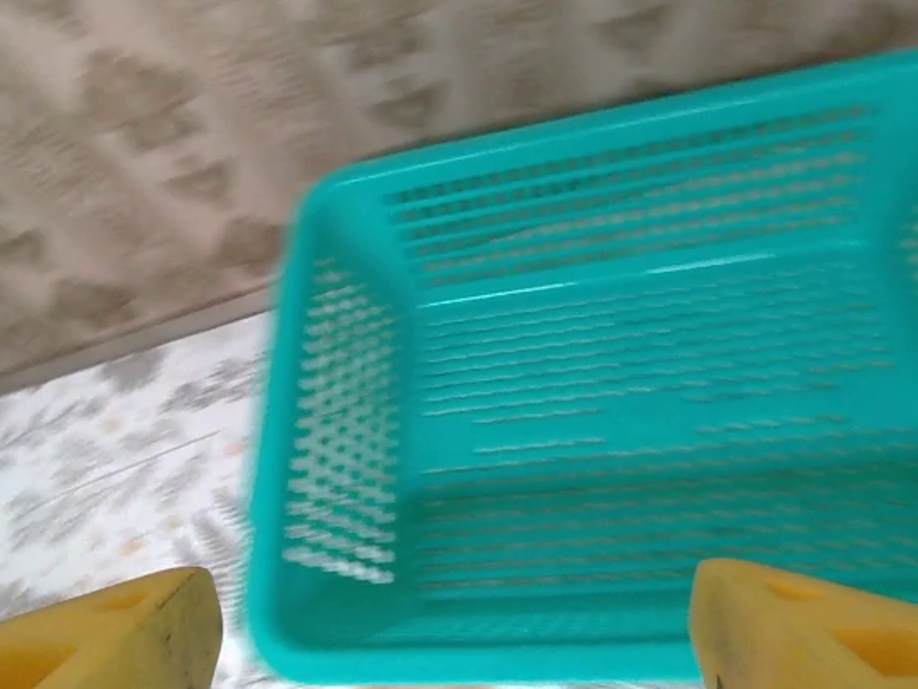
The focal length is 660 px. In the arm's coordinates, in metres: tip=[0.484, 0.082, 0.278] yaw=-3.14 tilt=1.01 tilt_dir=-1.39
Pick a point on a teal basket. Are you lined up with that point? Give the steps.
Teal basket: at (600, 352)
Spot straight below the gripper: (579, 677)
Gap right in the picture ~ 0.023 m
Gap up in the picture ~ 0.179 m
Picture right, in the arm's axes = (cos(yaw), sin(yaw)) = (cos(-3.14), sin(-3.14)) = (-1.000, -0.002)
Picture up, in the arm's axes = (-sin(yaw), cos(yaw)) = (0.002, -1.000)
Move = gap right * picture right + gap up * picture up = 0.023 * (-1.000, -0.002) + 0.179 * (0.002, -1.000) = (-0.023, -0.179) m
New position = tip + move = (0.484, 0.082) + (-0.023, -0.179) = (0.461, -0.097) m
Distance to move = sqrt((-0.023)**2 + (-0.179)**2) = 0.180 m
Lined up (within 0.02 m)? 0.180 >= 0.02, so no
